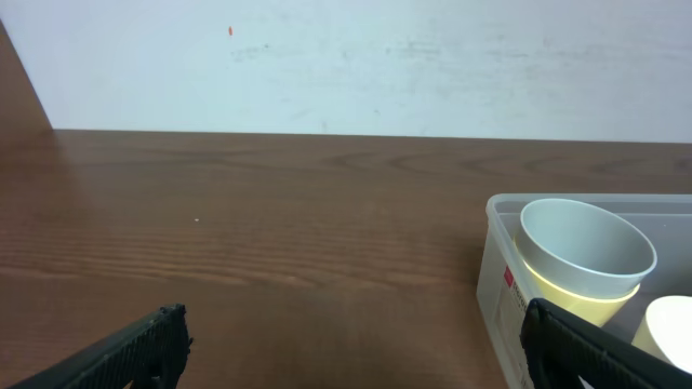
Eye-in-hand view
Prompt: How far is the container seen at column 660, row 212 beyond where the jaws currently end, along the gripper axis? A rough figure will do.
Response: 17 cm.

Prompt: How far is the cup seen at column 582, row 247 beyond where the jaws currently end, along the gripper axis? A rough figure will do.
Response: 14 cm.

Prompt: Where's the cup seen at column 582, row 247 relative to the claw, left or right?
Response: Right.

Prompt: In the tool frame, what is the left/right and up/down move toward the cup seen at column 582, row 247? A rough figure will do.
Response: Right by 17 cm; down by 7 cm.

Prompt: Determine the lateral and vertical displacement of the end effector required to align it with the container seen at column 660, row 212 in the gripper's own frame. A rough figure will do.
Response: Right by 25 cm; down by 6 cm.

